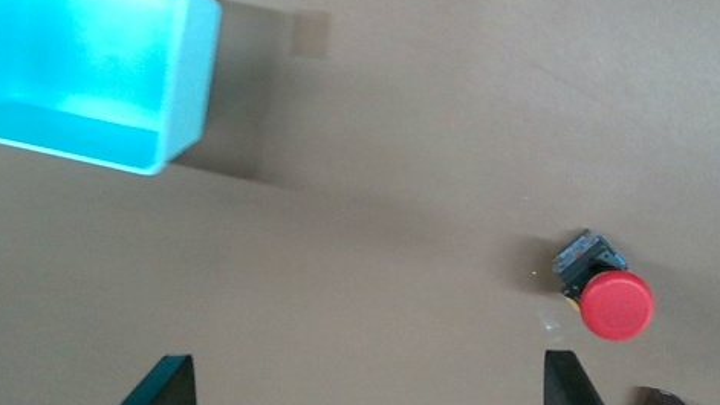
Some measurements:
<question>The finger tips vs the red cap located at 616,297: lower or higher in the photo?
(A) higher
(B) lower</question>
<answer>(B) lower</answer>
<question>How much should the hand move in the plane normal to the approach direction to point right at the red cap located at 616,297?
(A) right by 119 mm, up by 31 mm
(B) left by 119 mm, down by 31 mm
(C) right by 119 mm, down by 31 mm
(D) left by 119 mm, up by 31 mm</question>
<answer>(C) right by 119 mm, down by 31 mm</answer>
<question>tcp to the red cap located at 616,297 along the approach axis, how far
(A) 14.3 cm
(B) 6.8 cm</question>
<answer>(A) 14.3 cm</answer>
